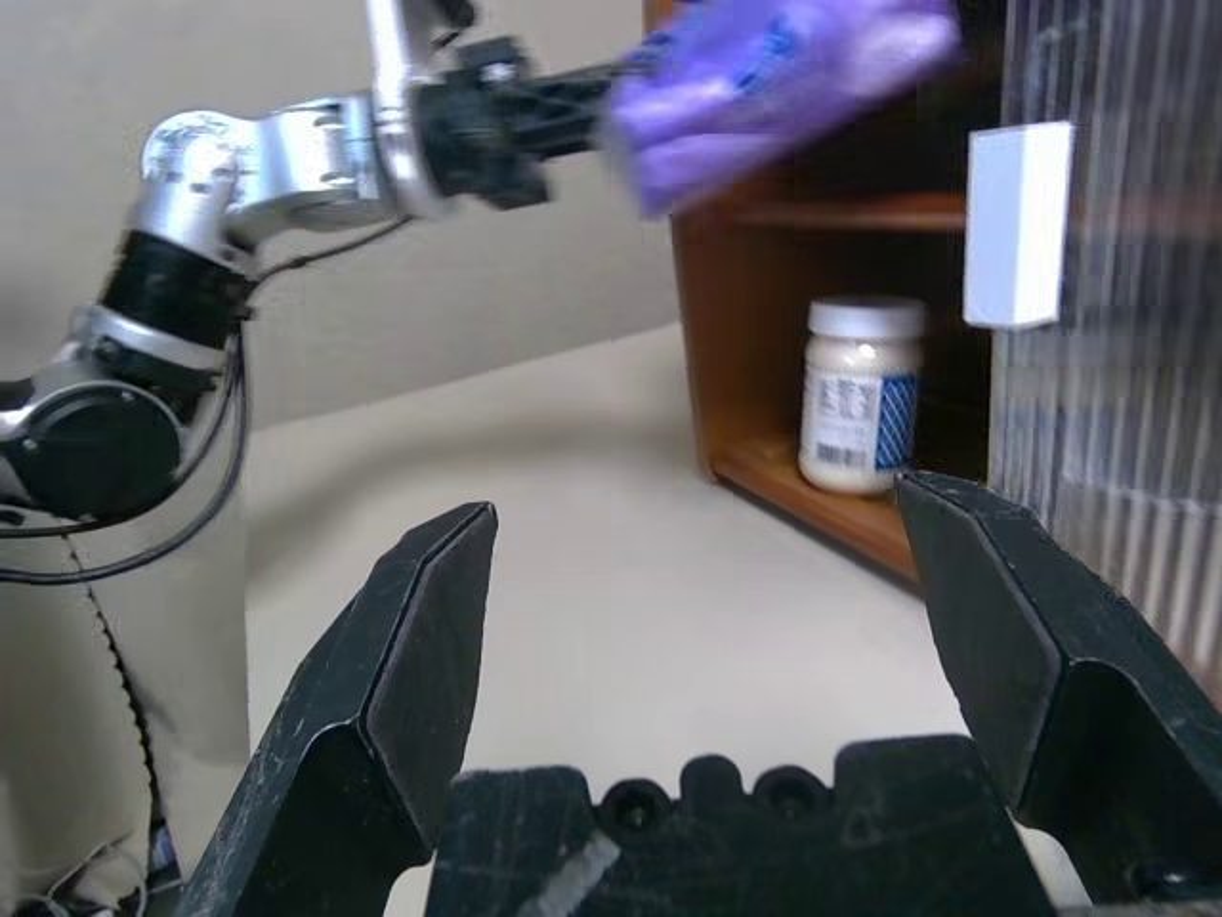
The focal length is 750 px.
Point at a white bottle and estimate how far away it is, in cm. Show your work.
Position in the image: (863, 354)
Endpoints: (855, 494), (868, 297)
Size in pixels = √((868 - 855)² + (494 - 297)²) = 197 px
True size ≈ 9.7 cm
Depth = focal length · true size / size in pixels = 750 · 9.7 / 197 = 36.9 cm
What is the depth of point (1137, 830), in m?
0.064
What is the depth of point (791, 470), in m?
0.411
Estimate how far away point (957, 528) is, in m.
0.088
